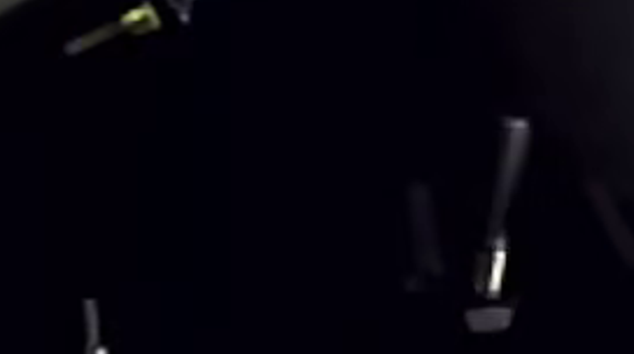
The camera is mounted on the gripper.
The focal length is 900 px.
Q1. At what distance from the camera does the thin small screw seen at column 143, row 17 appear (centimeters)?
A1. It's 15.7 cm away.

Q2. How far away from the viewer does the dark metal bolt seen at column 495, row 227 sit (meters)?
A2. 0.180 m or so.

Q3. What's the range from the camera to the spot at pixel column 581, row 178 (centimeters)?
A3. It's 17.8 cm away.

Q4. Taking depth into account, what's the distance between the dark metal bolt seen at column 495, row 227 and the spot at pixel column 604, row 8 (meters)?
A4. My estimate is 0.049 m.

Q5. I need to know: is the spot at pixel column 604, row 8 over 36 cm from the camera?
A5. no

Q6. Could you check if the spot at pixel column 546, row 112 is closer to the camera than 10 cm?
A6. no

